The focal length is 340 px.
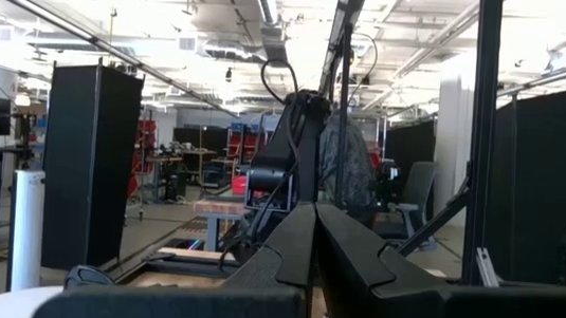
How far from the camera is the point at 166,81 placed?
519.3 cm

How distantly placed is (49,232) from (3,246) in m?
0.704

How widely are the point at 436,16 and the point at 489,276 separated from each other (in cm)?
403.7

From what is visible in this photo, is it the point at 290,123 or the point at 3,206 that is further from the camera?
the point at 3,206

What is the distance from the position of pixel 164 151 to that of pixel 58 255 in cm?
262.8

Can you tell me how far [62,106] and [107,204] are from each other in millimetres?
907

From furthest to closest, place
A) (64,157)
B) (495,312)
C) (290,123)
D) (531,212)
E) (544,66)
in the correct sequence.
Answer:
(544,66) > (64,157) > (531,212) > (290,123) > (495,312)

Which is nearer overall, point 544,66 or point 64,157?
point 64,157

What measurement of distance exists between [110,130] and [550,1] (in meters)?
4.487

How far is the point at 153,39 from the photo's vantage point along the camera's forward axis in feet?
16.513

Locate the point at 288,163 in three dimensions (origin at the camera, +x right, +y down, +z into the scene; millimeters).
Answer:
(8, 6, 519)

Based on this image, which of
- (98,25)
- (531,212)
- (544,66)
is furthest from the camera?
(98,25)

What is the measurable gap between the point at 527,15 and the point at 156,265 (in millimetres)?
4562

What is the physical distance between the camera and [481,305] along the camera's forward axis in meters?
0.035

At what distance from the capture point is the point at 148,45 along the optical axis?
5.029 meters

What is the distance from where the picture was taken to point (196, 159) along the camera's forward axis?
5452mm

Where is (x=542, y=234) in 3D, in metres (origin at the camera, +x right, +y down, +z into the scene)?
(1.891, 0.548, 2.449)

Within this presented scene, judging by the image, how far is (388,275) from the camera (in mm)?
61

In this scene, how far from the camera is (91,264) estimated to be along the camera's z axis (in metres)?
2.876

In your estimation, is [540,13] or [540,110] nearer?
[540,110]

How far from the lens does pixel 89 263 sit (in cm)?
285.9

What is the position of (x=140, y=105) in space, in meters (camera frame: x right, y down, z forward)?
(-1.398, -0.529, 3.363)

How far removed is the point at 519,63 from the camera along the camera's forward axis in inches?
171.52
